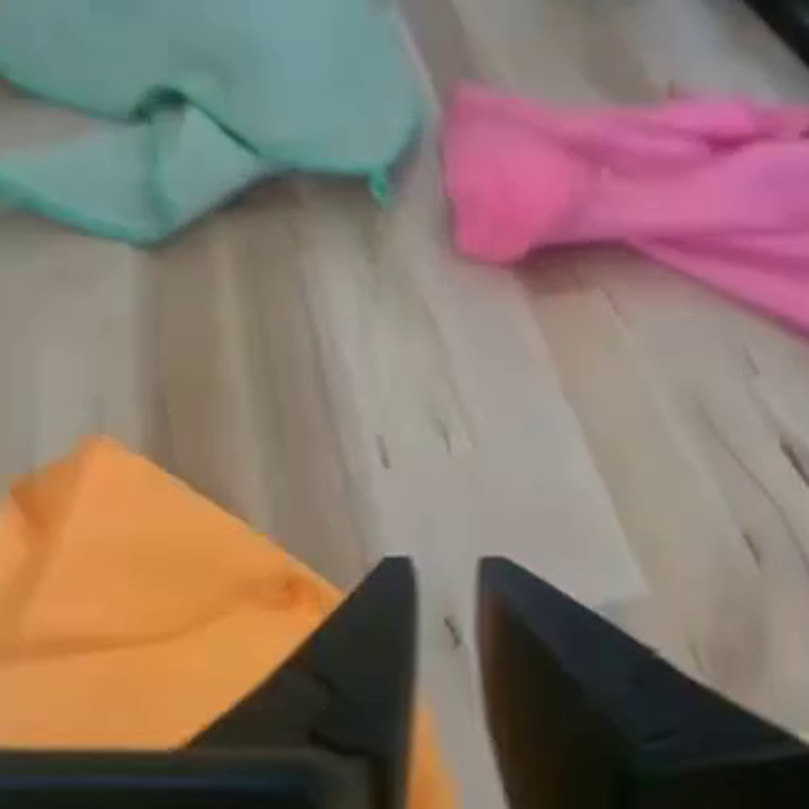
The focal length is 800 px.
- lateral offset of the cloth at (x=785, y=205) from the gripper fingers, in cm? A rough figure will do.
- Right 18 centimeters
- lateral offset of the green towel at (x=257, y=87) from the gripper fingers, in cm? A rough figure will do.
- Left 7 centimeters
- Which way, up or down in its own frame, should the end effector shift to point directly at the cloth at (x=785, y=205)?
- Up
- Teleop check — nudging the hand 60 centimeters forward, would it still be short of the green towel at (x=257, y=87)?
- No
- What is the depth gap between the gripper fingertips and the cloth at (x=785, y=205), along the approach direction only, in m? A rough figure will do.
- 0.29 meters
